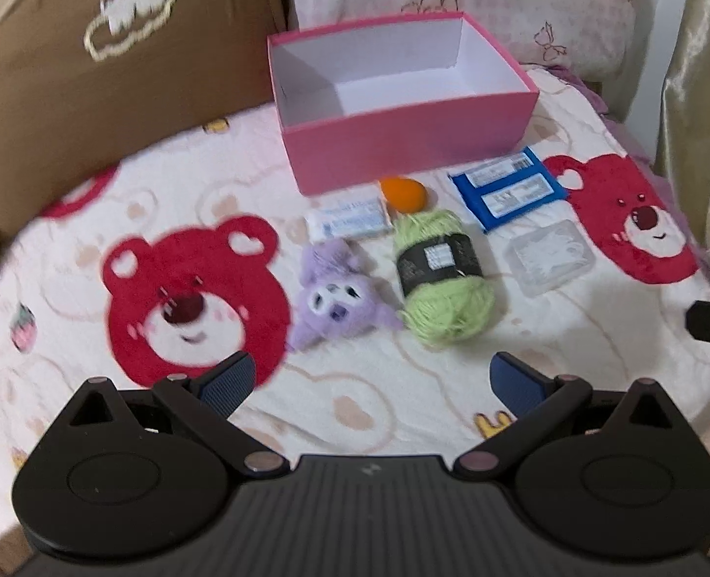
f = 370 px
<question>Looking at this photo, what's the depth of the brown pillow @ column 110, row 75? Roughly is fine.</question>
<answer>34 cm</answer>
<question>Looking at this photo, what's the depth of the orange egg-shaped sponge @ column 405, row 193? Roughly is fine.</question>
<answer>37 cm</answer>
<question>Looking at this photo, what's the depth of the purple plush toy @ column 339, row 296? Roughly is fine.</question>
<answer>33 cm</answer>
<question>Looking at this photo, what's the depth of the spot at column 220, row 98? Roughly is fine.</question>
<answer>44 cm</answer>
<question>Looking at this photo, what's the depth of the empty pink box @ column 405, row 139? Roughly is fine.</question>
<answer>35 cm</answer>
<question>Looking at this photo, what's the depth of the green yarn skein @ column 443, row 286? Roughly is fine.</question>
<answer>29 cm</answer>
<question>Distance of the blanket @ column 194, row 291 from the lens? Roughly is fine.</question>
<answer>37 cm</answer>
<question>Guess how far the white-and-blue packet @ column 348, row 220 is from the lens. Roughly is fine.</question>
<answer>38 cm</answer>
